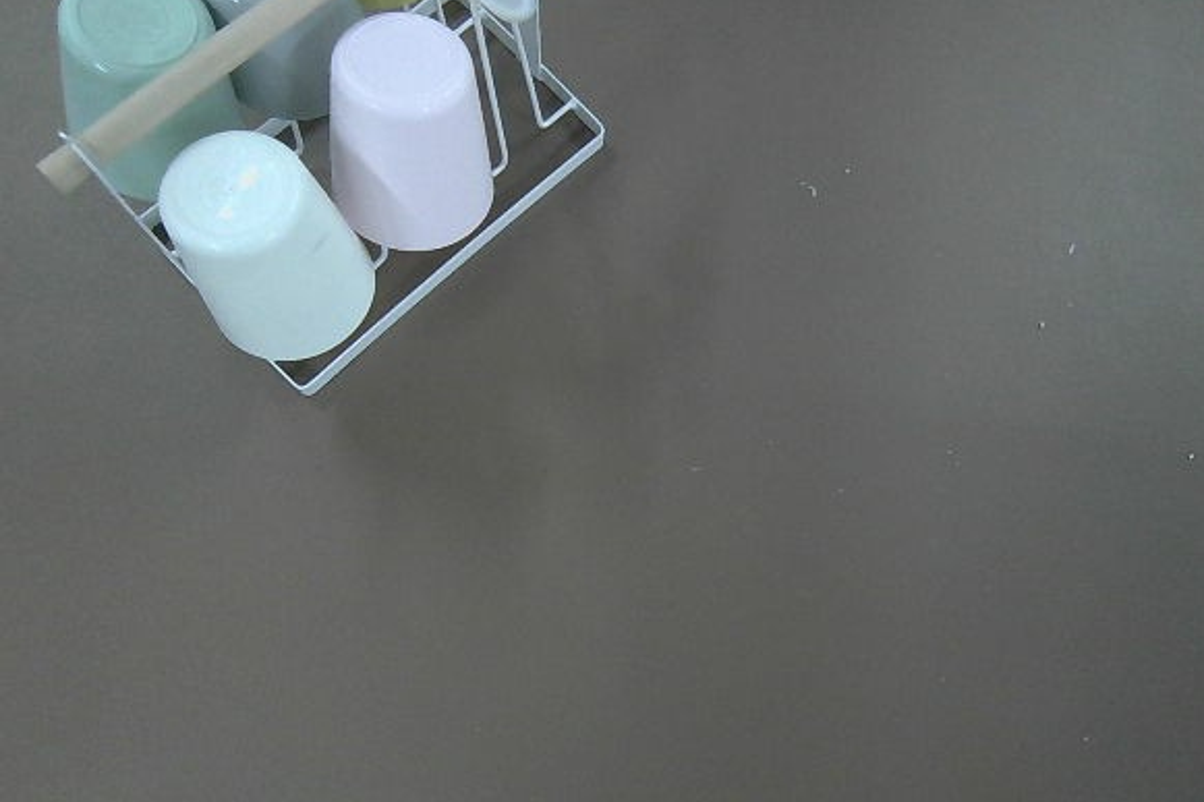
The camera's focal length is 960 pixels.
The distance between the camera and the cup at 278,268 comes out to 15 in.
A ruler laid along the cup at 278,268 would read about 4 in.
